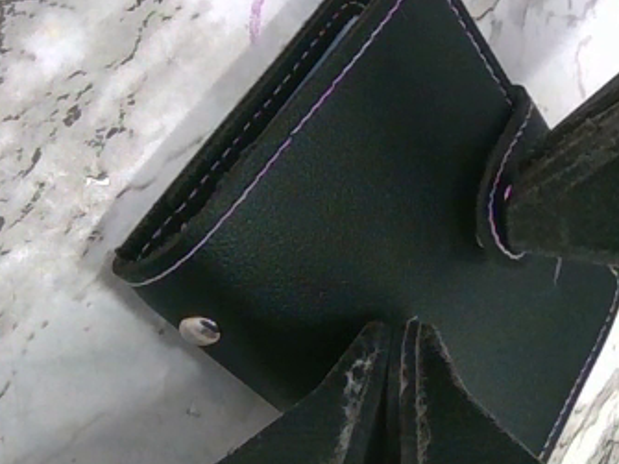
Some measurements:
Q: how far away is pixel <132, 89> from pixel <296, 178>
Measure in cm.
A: Roughly 2.9 cm.
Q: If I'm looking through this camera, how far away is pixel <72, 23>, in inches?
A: Roughly 5.0 in.
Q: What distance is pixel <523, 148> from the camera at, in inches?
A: Roughly 6.4 in.
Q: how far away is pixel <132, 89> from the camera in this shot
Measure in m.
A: Roughly 0.133 m.
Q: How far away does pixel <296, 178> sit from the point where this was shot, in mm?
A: Roughly 136 mm.
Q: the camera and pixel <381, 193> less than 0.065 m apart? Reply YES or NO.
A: NO.
